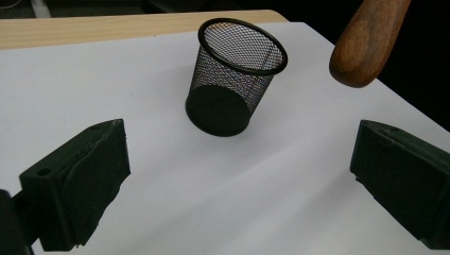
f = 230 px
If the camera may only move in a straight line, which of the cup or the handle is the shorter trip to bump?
the handle
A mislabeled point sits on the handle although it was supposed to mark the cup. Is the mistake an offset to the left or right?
right
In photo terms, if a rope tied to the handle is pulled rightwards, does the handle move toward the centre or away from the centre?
away from the centre
